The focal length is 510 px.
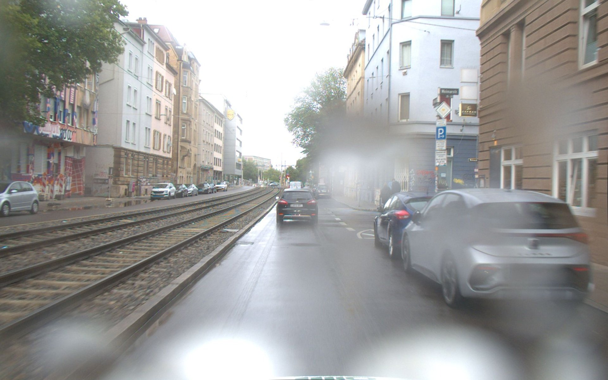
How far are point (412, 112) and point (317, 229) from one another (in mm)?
16530

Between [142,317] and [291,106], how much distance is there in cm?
7375

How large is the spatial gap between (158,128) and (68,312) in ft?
184

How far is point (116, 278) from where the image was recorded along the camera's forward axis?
28.0 ft

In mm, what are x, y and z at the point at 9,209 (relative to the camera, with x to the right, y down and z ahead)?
(-13483, 949, 23039)

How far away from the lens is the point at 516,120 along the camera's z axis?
14798 millimetres

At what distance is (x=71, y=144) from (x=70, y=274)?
117 ft

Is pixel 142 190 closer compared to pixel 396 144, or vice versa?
pixel 396 144

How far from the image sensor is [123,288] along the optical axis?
7.62 m

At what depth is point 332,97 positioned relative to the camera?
75.6 meters

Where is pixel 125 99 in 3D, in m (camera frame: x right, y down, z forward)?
(-17.35, -7.85, 48.34)

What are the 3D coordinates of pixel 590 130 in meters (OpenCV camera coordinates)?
(6.05, -1.15, 10.98)

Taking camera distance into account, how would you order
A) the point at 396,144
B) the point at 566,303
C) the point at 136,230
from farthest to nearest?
the point at 396,144, the point at 136,230, the point at 566,303

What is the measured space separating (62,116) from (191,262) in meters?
33.5

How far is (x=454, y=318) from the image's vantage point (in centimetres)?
628

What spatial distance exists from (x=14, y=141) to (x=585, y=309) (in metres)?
35.7

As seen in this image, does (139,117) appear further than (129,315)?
Yes

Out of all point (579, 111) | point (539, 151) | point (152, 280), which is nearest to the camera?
point (152, 280)

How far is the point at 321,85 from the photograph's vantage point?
7836 centimetres

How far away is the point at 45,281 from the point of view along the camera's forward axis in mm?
8054

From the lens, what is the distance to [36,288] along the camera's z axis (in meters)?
7.55

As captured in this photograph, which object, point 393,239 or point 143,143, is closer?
point 393,239

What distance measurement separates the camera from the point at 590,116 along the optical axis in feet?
36.1
